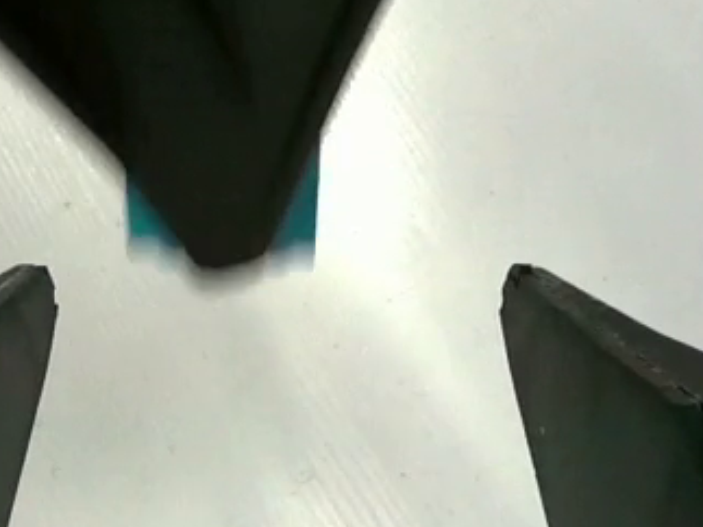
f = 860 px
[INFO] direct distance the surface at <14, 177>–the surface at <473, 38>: 18.8 cm.
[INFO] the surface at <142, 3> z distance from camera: 10.1 cm.
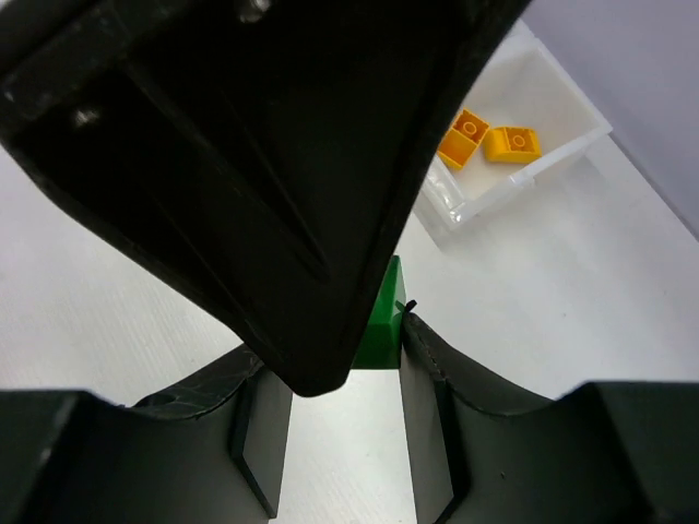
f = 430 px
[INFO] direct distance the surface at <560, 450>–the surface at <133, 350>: 33.2 cm.
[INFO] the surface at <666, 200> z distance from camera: 51.0 cm.
